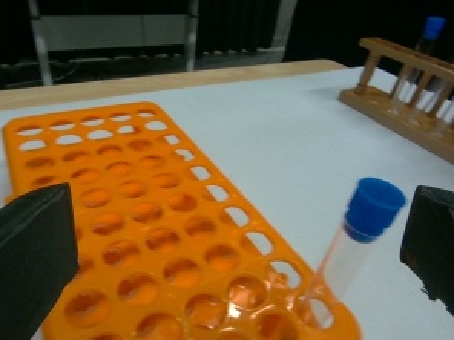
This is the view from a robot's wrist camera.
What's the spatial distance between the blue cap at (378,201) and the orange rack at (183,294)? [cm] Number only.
9.1
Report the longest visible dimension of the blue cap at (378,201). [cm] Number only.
2.2
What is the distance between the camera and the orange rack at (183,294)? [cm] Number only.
15.1
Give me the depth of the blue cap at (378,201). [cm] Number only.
10.8
